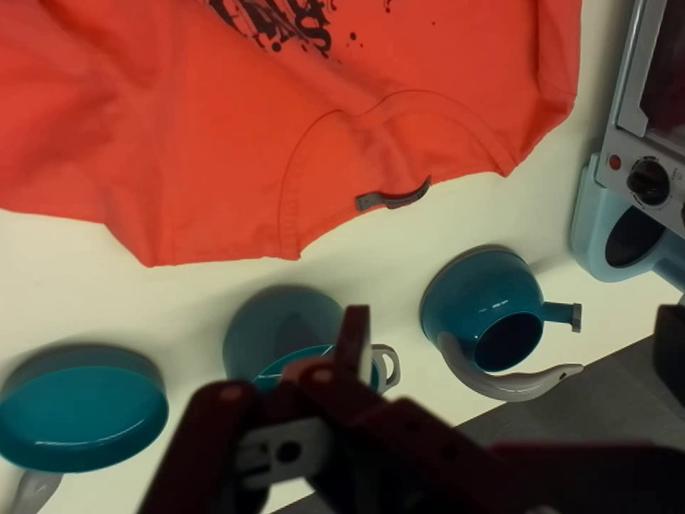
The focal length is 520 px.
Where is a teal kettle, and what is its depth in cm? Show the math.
Pixel: (485, 309)
Opposite edges: (436, 275), (565, 378)
Size in the image = √((565 - 436)² + (378 - 275)²) = 165 px
Actual size ≈ 15.0 cm
Distance from the camera = focal length · actual size / size in the image = 520 · 15.0 / 165 = 47.3 cm
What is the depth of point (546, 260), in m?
0.571
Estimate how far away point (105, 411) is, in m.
0.427
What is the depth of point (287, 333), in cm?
39.5
